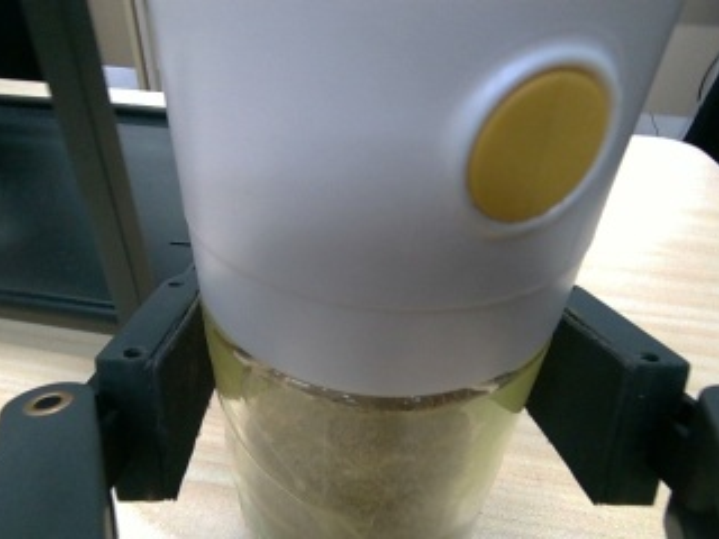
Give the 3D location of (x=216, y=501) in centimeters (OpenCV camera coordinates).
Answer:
(-4.0, 6.4, 13.1)

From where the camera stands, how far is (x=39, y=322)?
180 mm

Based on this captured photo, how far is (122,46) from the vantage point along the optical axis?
1.51m

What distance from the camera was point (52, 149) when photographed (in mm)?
279

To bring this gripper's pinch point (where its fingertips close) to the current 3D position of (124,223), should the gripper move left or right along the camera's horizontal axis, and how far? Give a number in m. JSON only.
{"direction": "left", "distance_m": 0.065}

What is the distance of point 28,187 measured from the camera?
242mm

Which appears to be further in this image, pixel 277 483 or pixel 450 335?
pixel 277 483

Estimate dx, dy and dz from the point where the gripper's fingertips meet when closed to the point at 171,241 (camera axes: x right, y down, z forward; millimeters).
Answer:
(-82, -19, 96)

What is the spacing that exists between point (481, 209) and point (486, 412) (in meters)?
0.03

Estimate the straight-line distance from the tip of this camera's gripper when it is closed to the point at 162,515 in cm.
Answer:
8.1

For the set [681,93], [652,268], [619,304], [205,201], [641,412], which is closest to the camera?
[205,201]

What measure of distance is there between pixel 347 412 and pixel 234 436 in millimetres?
29

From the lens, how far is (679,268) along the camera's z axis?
24.4 centimetres

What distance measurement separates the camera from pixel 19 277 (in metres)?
0.18

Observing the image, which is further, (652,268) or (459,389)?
(652,268)

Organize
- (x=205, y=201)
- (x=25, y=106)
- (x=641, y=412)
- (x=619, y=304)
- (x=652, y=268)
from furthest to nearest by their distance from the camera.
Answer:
(x=25, y=106)
(x=652, y=268)
(x=619, y=304)
(x=641, y=412)
(x=205, y=201)

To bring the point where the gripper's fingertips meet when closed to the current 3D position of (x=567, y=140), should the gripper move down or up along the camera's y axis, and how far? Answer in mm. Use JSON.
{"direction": "up", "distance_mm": 17}

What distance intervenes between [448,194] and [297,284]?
0.02 m

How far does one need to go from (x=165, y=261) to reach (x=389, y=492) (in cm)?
15.8

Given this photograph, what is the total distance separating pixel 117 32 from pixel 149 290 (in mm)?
1687

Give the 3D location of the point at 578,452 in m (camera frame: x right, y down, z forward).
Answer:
(0.033, 0.028, 0.077)

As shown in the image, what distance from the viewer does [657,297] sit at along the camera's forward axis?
224mm

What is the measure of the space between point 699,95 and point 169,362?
1657 millimetres

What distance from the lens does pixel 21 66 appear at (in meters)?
1.13

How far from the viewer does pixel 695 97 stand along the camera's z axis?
1.37m

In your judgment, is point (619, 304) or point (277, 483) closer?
point (277, 483)

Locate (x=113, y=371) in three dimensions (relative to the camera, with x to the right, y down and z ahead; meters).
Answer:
(-0.032, 0.013, 0.061)
